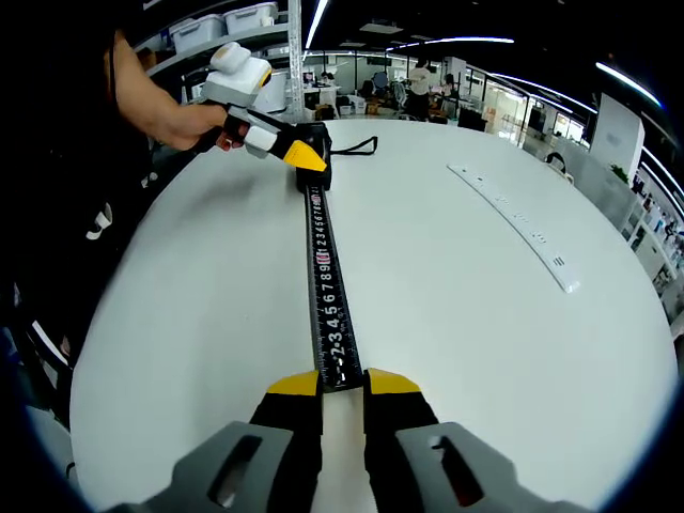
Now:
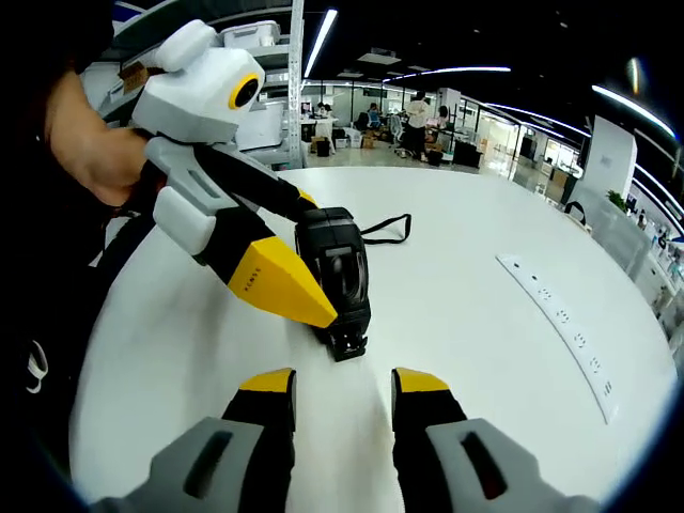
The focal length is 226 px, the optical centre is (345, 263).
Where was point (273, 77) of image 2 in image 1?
[274, 51]
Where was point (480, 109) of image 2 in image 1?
[487, 79]
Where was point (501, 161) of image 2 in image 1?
[510, 132]
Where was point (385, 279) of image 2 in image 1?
[353, 170]
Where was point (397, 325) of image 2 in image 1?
[355, 186]
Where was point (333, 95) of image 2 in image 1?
[337, 64]
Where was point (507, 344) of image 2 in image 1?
[440, 203]
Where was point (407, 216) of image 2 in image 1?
[375, 138]
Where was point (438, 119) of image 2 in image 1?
[443, 86]
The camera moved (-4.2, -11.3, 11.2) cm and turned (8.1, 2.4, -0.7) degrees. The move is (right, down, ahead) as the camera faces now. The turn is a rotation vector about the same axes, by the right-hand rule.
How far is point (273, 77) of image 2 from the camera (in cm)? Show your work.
Match in image 1: (274, 51)
Lens distortion: too large to triangulate
Depth ≈ 147.4 cm
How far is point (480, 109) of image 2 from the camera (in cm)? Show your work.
Match in image 1: (487, 79)
Lens distortion: too large to triangulate
Depth ≈ 407.4 cm
